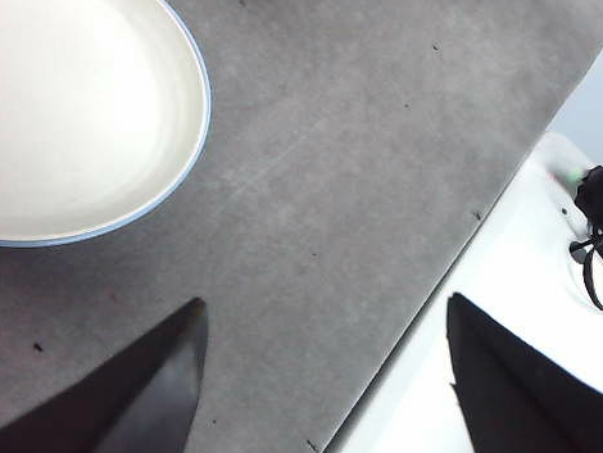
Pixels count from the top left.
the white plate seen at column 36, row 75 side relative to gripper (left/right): left
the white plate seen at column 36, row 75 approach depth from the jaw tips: 22.6 centimeters
